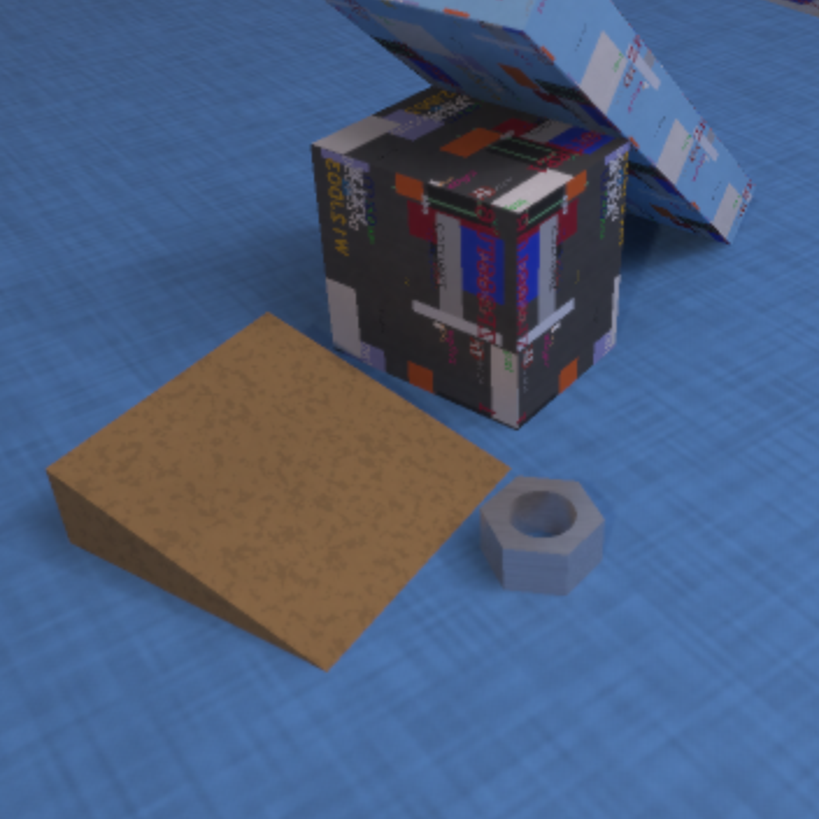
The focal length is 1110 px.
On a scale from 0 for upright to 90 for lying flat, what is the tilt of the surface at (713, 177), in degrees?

0°

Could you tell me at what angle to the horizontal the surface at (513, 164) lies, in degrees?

0°

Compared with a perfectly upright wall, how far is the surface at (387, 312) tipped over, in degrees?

0°

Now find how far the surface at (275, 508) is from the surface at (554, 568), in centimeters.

9 cm

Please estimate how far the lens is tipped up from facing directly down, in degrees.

53°

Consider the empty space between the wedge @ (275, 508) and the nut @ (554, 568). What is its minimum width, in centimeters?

1 cm

